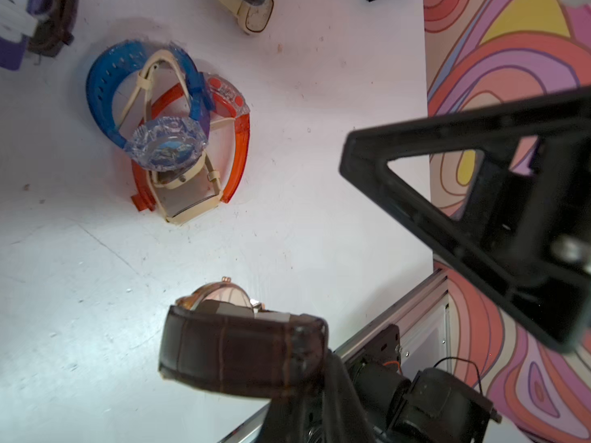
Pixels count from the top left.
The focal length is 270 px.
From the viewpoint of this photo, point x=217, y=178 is 20.6 cm away.
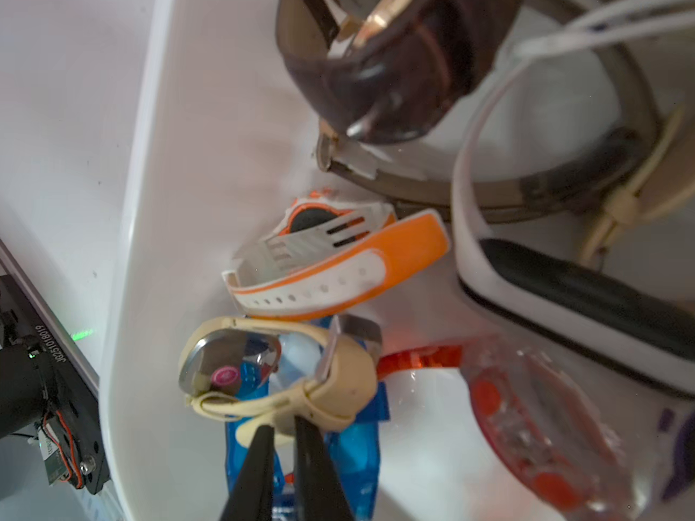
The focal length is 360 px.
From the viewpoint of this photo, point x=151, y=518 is 12.7 cm away.
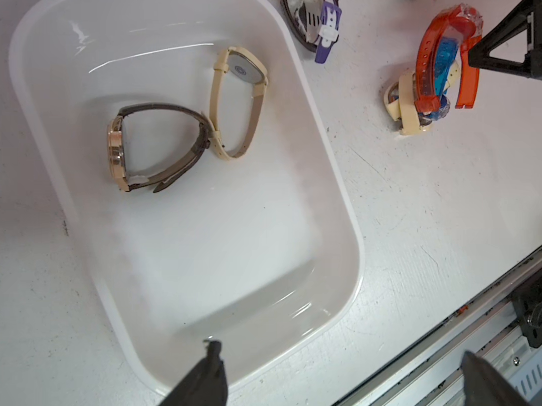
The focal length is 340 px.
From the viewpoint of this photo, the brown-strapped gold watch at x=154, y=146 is 28.0 cm away.
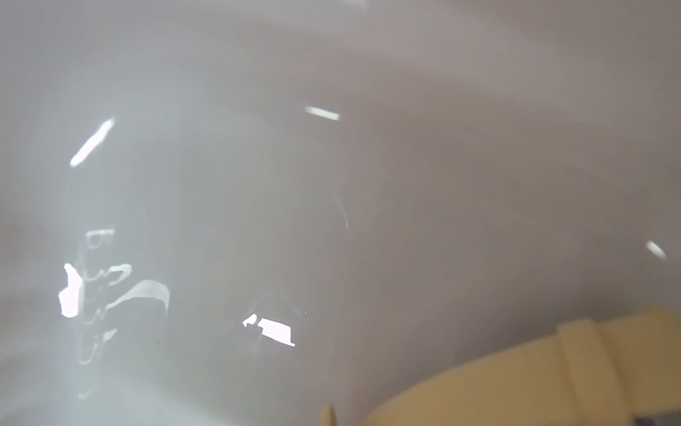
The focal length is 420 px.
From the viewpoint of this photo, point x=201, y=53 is 6.5 cm away.
